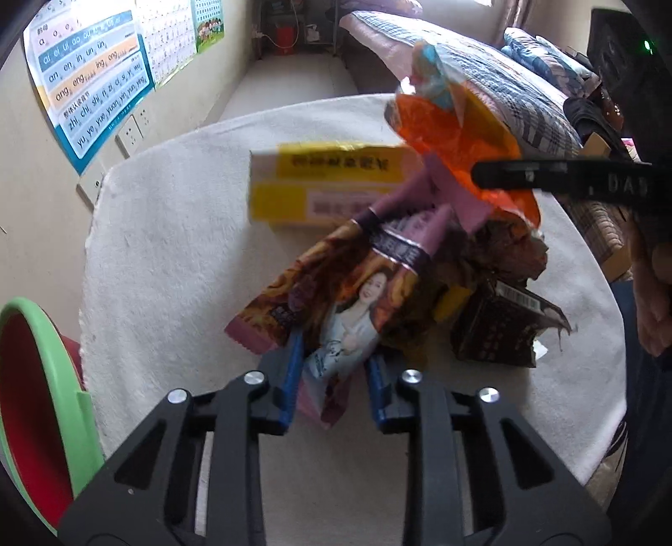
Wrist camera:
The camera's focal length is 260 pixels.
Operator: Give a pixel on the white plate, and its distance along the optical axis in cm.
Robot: no white plate visible
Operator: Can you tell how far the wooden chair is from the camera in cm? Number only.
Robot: not found
Operator: The white cloth seen at (168, 252) to pixel (377, 297), how far in cm? Number only.
Robot: 16
Operator: Find the depth of the dark torn box. In cm, please. Number only.
Robot: 12
Operator: Give the pixel coordinates of a yellow carton.
Robot: (324, 185)
